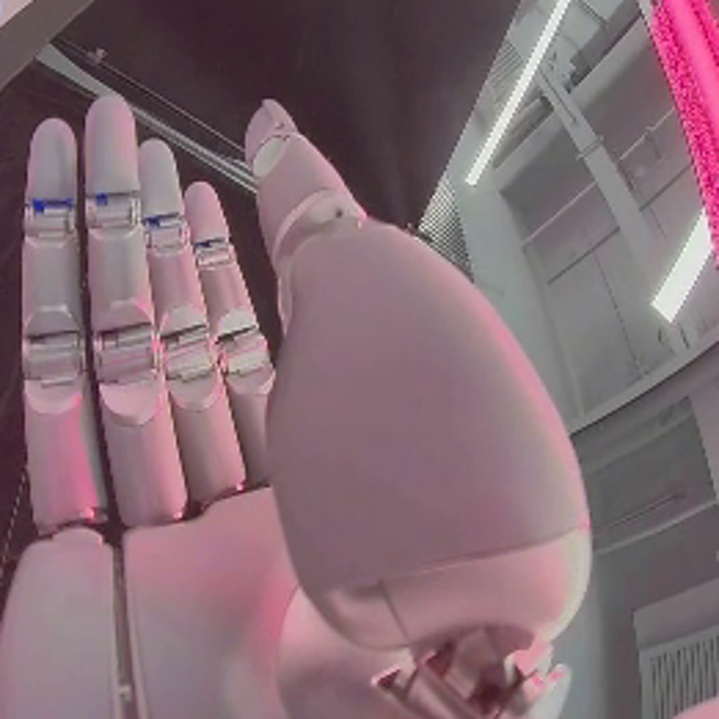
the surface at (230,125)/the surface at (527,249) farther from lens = The surface at (527,249)
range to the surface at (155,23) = 785 millimeters
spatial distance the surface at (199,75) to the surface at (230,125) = 179 millimeters
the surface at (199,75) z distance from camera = 917 millimeters
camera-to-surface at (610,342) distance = 2299 millimeters
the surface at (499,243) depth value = 2494 millimeters
